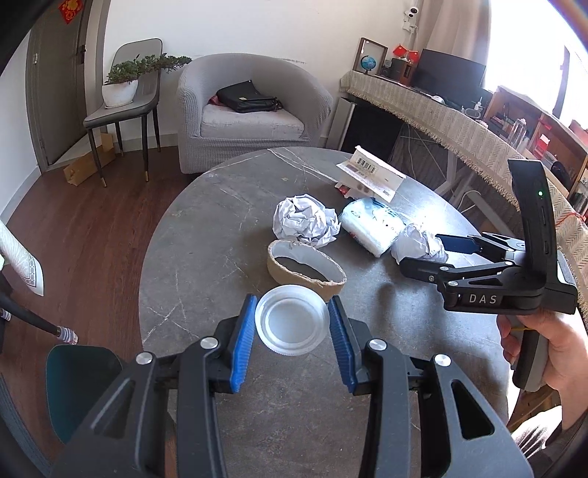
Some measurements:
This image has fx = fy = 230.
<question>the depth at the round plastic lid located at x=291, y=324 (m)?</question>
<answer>Close to 0.111 m.</answer>
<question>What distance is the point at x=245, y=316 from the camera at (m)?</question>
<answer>Maybe 0.099 m.</answer>
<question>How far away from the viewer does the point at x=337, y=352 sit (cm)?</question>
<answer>The depth is 8.8 cm.</answer>
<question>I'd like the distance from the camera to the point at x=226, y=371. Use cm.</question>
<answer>The point at x=226, y=371 sits about 6.7 cm away.</answer>
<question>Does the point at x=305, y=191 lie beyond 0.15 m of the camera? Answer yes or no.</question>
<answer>yes</answer>
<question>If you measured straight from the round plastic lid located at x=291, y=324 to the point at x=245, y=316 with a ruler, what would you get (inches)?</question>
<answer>About 1.0 in apart.</answer>
